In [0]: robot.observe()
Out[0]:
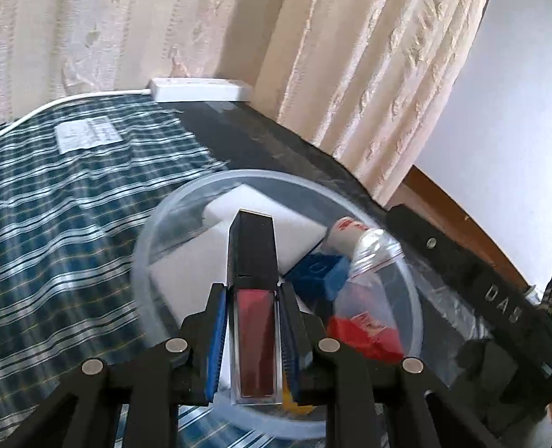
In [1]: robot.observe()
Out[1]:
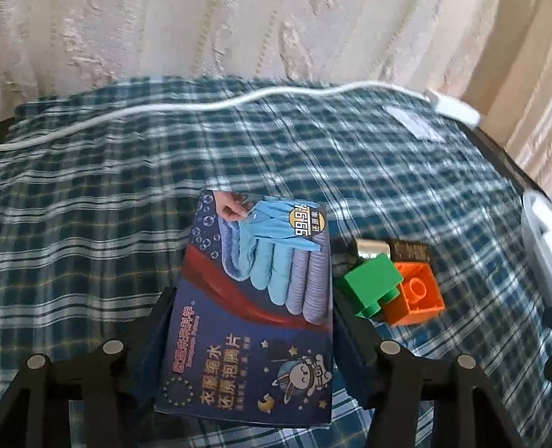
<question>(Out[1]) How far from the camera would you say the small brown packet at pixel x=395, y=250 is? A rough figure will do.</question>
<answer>6 inches.</answer>
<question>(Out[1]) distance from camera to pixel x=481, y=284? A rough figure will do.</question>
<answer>7 inches.</answer>
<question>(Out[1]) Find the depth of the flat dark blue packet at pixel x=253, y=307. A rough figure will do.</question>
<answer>4 inches.</answer>
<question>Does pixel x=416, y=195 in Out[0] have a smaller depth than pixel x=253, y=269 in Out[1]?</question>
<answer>Nope.</answer>
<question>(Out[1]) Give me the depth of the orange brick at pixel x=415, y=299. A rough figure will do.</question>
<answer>5 inches.</answer>
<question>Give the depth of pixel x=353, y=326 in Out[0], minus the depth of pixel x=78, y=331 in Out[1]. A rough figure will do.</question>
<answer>3 inches.</answer>
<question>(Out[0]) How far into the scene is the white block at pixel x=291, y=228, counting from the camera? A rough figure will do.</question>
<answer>8 inches.</answer>
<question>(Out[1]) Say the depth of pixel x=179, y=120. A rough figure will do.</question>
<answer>9 inches.</answer>
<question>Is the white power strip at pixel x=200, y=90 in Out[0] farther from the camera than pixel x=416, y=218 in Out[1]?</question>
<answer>Yep.</answer>
